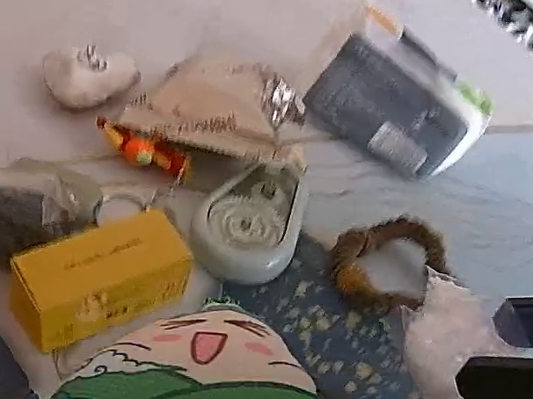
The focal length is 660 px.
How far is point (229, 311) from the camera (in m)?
0.163
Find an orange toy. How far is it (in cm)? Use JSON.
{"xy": [143, 149], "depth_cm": 33.7}
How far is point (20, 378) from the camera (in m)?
0.259
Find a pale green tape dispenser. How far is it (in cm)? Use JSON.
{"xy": [253, 220], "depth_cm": 31.8}
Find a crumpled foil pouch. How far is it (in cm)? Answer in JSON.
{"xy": [227, 110], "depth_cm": 33.4}
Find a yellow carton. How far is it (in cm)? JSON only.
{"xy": [104, 277], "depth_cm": 26.1}
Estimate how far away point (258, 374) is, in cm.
14.5
